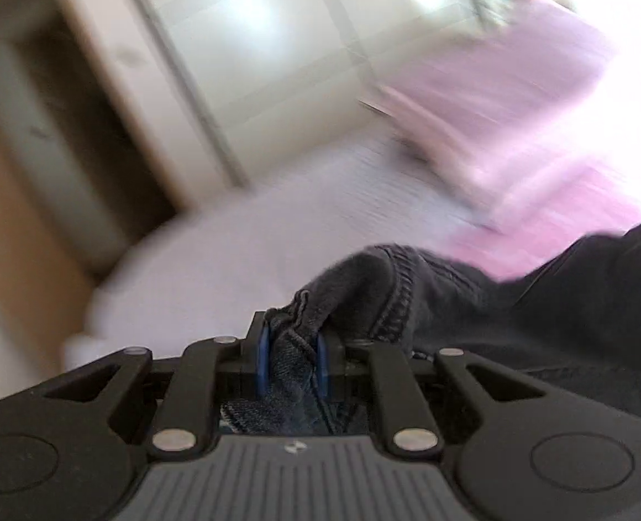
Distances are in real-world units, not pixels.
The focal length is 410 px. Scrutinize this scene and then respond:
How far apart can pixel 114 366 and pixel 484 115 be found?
95.1 centimetres

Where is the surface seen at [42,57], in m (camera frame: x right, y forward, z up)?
(-1.454, 1.625, 1.044)

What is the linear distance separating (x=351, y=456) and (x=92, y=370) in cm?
6.2

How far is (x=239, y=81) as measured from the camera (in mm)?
1916

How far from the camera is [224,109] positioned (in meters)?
1.961

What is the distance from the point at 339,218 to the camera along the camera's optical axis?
39.96 inches

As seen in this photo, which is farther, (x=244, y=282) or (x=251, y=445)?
(x=244, y=282)

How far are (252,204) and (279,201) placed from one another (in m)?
0.105

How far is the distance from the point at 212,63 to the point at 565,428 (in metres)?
2.114

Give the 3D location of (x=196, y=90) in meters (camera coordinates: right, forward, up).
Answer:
(-0.611, 1.878, 0.838)

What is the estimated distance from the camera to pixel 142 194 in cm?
218.7

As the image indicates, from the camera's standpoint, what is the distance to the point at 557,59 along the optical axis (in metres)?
0.864

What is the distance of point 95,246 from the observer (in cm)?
222.7

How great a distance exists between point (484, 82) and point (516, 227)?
14.92 inches

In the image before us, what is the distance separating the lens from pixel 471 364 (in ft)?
0.301

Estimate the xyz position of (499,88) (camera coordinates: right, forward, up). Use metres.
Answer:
(0.449, 0.896, 0.415)

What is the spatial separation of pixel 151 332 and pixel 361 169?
723 mm

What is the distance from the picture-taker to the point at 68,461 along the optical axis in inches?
2.03

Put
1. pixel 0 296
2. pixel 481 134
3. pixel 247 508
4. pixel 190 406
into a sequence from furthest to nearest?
1. pixel 0 296
2. pixel 481 134
3. pixel 190 406
4. pixel 247 508

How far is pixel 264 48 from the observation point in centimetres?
187.5

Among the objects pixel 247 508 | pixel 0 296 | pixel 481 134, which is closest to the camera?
pixel 247 508

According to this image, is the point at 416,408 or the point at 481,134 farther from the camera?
the point at 481,134
